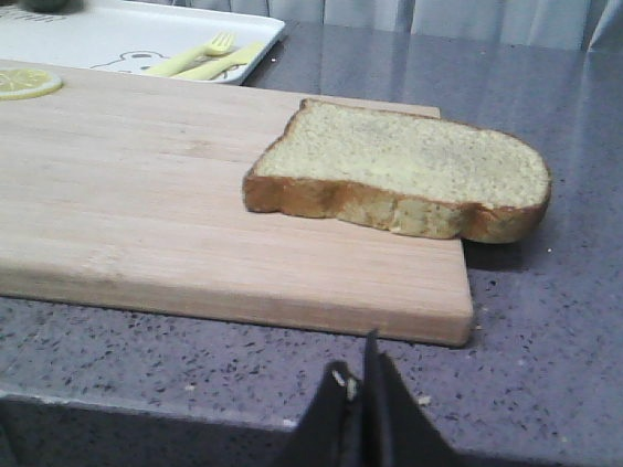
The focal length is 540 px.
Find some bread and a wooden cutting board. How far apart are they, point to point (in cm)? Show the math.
Bread: pixel (396, 171), depth ~ 25.9 cm
Wooden cutting board: pixel (124, 214), depth ~ 24.0 cm
Gap across the image ~ 12.3 cm
Depth gap = 25.9 - 24.0 = 1.9 cm
Straight-line distance = sqrt(gap across the image**2 + depth gap**2) = sqrt(12.3**2 + 1.9**2) = 12.4 cm
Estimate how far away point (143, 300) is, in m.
0.208
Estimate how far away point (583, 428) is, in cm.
18.3
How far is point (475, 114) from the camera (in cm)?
45.7
